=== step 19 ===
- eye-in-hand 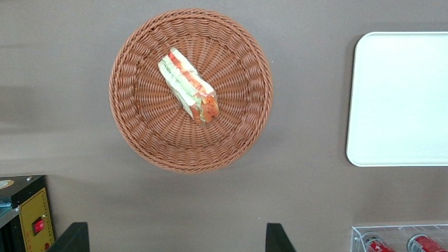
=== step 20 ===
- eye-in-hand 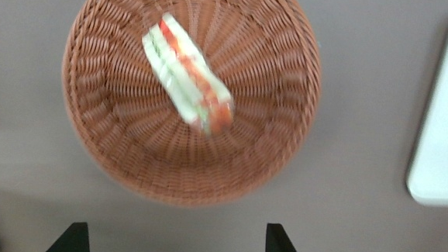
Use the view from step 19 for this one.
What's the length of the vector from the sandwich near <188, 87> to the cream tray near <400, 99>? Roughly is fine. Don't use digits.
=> forty-three centimetres
